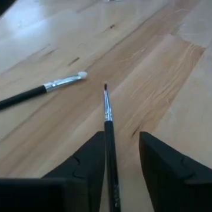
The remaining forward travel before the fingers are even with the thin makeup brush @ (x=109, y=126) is 26 mm.
